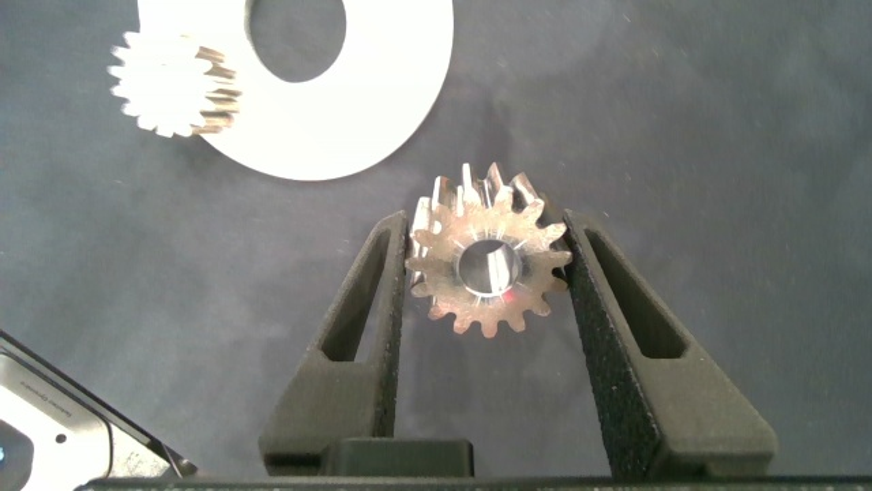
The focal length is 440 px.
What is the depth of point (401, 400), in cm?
25.1
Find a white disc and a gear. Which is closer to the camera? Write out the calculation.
White disc: at (319, 127), depth ≈ 20.5 cm
Gear: at (485, 257), depth ≈ 11.6 cm
Depths: 11.6 < 20.5
Answer: gear
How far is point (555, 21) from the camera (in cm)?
19.3
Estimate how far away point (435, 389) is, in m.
0.248
